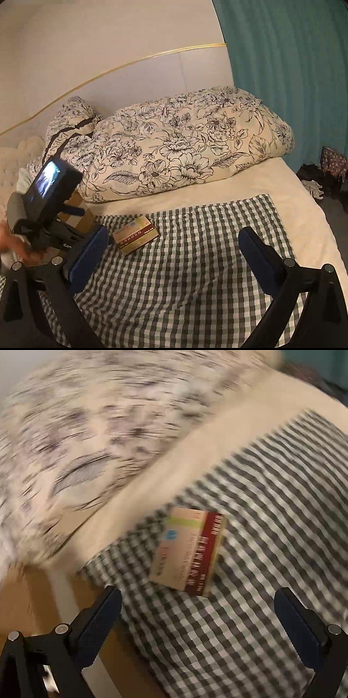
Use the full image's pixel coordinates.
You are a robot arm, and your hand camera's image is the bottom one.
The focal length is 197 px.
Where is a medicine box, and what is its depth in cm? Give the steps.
Pixel: (188, 550)
Endpoints: (176, 590), (197, 509)
Size in pixels = √((197 − 176)² + (590 − 509)²) = 84 px
Real size ≈ 10.4 cm
Depth = focal length × real size ÷ size in pixels = 197 × 10.4 ÷ 84 = 24.4 cm
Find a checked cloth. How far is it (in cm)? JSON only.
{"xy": [316, 523], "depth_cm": 23.5}
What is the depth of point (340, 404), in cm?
29.5
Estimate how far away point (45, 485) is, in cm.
23.0
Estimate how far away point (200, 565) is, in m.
0.23
